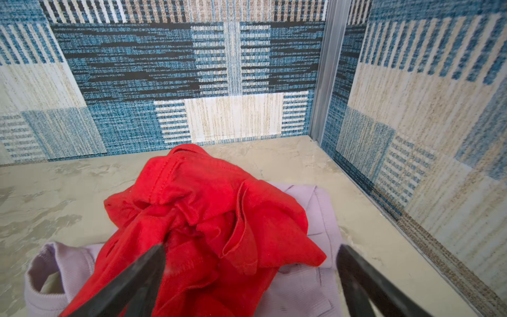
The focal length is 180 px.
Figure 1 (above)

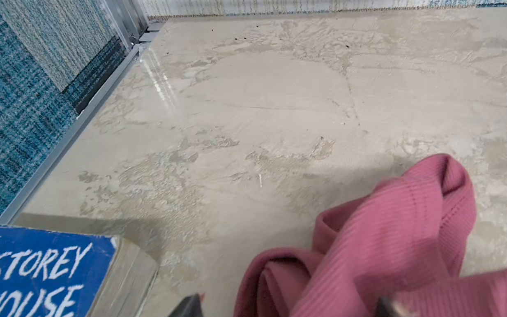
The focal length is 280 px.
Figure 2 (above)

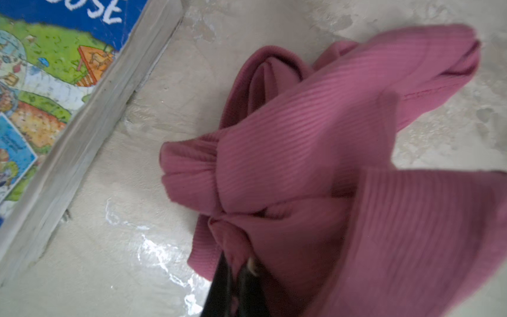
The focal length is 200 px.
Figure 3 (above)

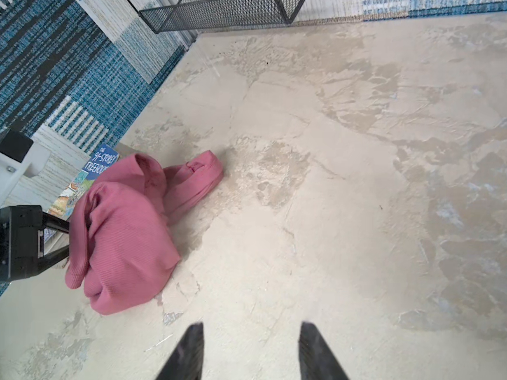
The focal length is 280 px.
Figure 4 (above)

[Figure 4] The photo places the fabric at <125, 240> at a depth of 12 in.
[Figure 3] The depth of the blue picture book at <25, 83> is 4 in.
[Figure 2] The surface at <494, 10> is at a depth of 12 in.
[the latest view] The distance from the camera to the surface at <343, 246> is 11 in.
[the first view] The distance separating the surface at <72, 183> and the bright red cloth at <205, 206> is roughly 14 in.
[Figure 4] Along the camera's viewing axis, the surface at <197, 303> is 12 in out.
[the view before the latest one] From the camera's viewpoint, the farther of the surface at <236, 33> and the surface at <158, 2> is the surface at <236, 33>.
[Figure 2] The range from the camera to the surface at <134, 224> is 8 in.
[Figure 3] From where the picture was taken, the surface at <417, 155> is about 7 in away.
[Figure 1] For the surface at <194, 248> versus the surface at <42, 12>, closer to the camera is the surface at <194, 248>.
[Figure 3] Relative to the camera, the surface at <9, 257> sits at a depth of 4 in.
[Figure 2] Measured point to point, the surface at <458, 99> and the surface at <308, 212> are 7 in apart.
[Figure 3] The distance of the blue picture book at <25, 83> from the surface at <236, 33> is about 5 in.
